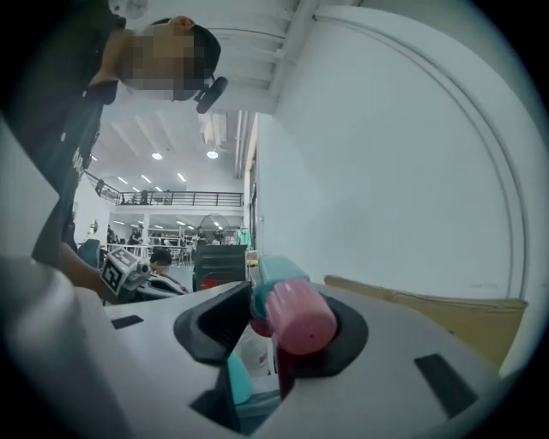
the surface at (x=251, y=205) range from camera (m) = 5.5
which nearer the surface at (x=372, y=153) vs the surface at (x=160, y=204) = surface at (x=372, y=153)
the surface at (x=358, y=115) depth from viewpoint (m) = 0.4
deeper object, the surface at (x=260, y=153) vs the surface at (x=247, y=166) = surface at (x=247, y=166)
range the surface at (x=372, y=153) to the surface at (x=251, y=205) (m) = 5.4
